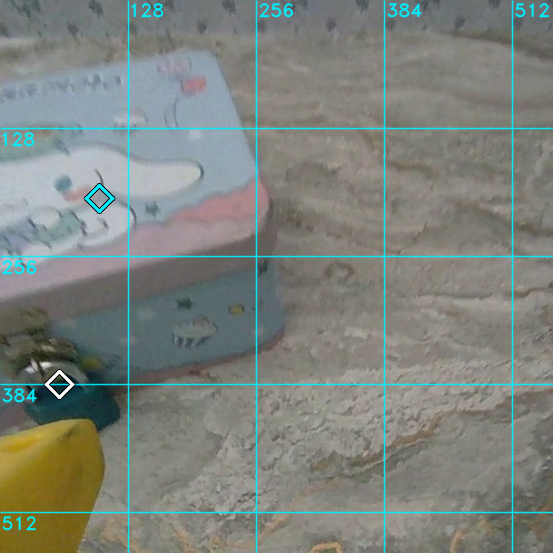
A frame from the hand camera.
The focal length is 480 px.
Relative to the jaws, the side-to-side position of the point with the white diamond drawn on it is 10 centimeters left.
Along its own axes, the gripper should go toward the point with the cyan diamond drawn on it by 8 centimeters left and 2 centimeters up.
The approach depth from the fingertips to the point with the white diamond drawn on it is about 6 centimeters.
